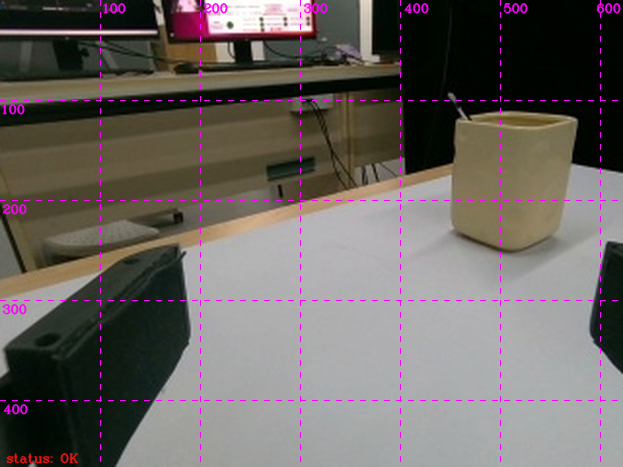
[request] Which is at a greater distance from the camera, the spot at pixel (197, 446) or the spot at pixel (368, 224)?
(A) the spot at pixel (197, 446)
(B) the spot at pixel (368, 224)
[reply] (B) the spot at pixel (368, 224)
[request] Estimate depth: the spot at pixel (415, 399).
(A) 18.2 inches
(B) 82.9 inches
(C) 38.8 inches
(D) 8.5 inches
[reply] (D) 8.5 inches
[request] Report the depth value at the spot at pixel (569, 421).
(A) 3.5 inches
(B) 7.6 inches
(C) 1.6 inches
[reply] (B) 7.6 inches
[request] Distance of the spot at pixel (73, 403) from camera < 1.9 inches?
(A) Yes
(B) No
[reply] (B) No
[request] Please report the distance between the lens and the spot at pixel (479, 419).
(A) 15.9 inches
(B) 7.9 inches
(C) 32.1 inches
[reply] (B) 7.9 inches
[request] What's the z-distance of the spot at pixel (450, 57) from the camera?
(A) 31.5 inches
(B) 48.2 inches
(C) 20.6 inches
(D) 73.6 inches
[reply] (B) 48.2 inches
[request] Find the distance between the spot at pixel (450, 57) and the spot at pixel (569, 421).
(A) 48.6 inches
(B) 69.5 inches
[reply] (A) 48.6 inches
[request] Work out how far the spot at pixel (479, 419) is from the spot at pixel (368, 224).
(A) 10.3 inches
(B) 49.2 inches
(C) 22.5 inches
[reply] (A) 10.3 inches
